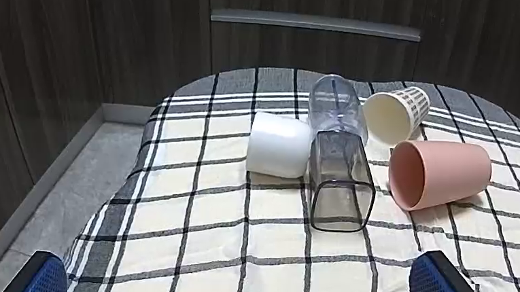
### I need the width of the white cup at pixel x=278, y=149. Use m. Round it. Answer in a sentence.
For the white cup at pixel x=278, y=149, the width is 0.06 m.

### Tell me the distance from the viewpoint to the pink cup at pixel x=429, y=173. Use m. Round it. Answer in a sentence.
The pink cup at pixel x=429, y=173 lies at roughly 0.38 m from the camera.

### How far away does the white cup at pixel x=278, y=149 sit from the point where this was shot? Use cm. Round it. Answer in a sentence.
Along the camera's viewing axis, the white cup at pixel x=278, y=149 is 44 cm out.

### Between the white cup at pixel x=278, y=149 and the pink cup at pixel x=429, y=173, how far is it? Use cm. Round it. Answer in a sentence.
The straight-line distance between the pink cup at pixel x=429, y=173 and the white cup at pixel x=278, y=149 is 16 cm.

